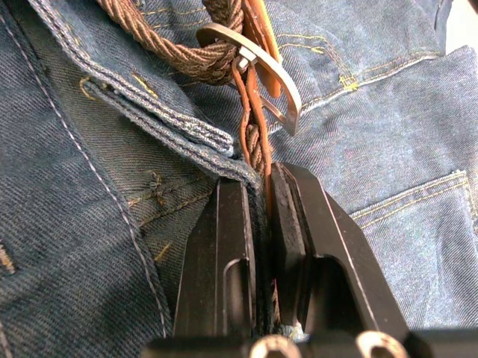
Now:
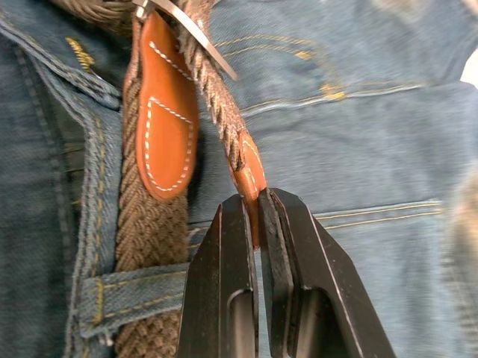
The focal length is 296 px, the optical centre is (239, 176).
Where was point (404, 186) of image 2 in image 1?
[428, 163]
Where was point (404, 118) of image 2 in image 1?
[414, 96]
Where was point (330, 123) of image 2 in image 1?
[353, 115]
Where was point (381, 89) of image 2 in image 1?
[388, 71]
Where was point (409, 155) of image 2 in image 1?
[426, 132]
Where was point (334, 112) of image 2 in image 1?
[355, 103]
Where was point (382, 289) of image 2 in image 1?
[430, 270]
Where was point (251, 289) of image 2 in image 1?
on the gripper
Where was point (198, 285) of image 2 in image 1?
on the gripper
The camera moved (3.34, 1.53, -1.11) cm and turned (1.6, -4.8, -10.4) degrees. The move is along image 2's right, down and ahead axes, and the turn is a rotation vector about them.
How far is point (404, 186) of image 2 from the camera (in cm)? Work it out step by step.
Match in image 1: (428, 163)
Lens distortion: small
Corrected for the turn = (428, 163) rotated by (-1.6, 4.8, 10.4) degrees = (463, 209)
Parallax in x = 463 - 404 = 59 px
Pixels from centre = 463 - 239 = 224 px
Depth = (focal length * move right - pixels from centre * move ahead) / parallax = (296 * 3.34 - 224 * (-1.11)) / 59 = (988.64 - (-248.64)) / 59 = 1237.28 / 59 = 21.0 cm
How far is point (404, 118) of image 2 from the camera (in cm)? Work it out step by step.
Match in image 1: (414, 96)
Lens distortion: small
Corrected for the turn = (414, 96) rotated by (-1.6, 4.8, 10.4) degrees = (460, 137)
Parallax in x = 460 - 404 = 56 px
Pixels from centre = 460 - 239 = 221 px
Depth = (focal length * move right - pixels from centre * move ahead) / parallax = (296 * 3.34 - 221 * (-1.11)) / 56 = (988.64 - (-245.31)) / 56 = 1233.95 / 56 = 22.0 cm
